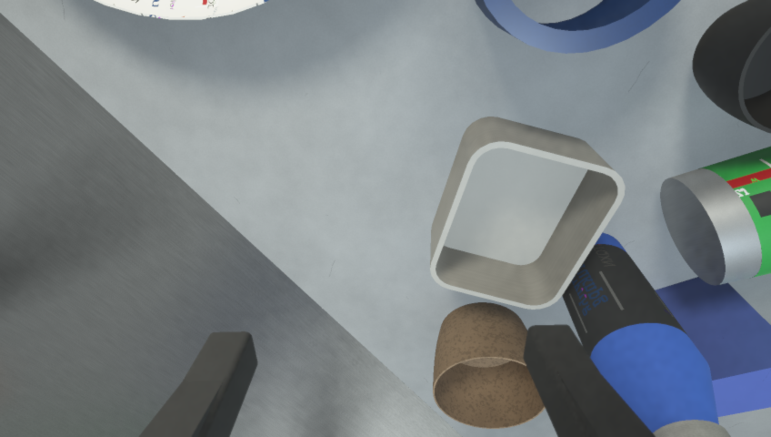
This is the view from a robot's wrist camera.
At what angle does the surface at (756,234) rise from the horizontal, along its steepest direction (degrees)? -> 22
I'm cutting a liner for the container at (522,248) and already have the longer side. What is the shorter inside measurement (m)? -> 0.08
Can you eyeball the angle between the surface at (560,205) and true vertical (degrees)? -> 90
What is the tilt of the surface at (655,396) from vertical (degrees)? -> 22
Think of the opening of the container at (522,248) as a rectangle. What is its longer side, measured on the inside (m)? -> 0.09
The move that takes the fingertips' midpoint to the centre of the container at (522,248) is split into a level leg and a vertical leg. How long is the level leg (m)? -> 0.08
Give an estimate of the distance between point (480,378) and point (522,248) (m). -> 0.13
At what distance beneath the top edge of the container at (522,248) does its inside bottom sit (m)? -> 0.04
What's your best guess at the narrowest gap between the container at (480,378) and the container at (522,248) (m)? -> 0.03
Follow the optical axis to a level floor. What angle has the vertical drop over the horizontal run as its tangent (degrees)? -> 59
